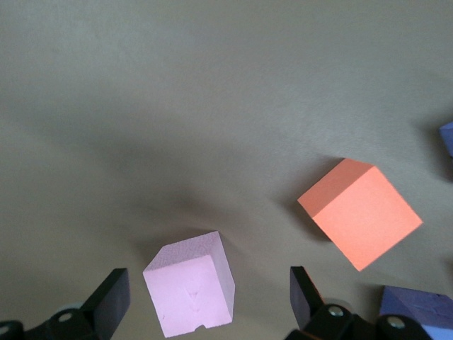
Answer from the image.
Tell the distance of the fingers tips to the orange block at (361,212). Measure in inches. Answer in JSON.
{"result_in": 4.9}
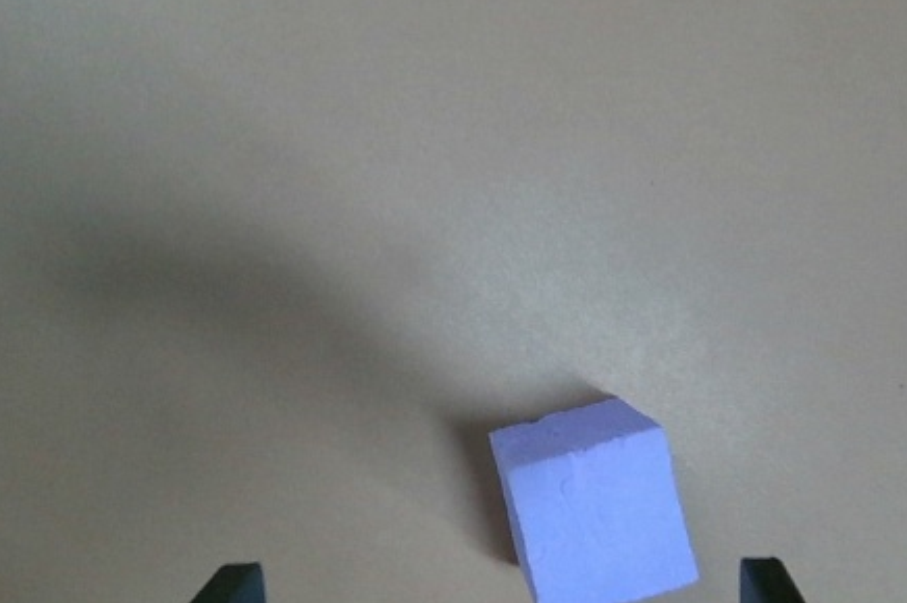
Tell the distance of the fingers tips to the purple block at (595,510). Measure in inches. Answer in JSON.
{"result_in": 4.9}
